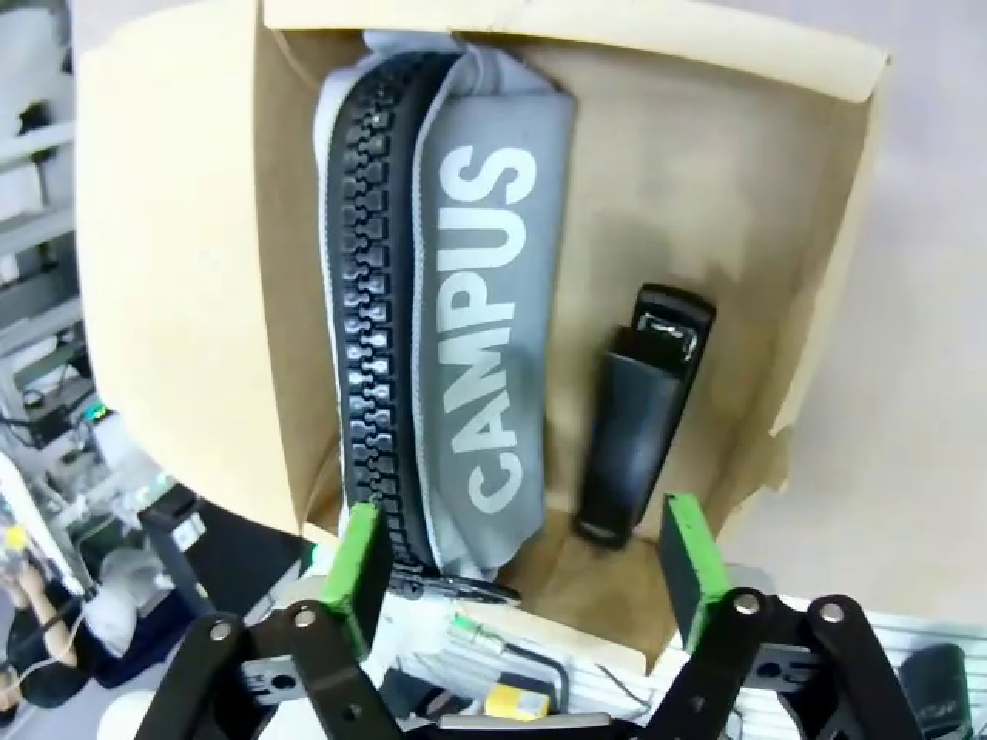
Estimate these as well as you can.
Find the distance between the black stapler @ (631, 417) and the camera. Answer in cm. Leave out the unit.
21.0
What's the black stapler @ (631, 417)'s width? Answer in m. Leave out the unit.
0.034
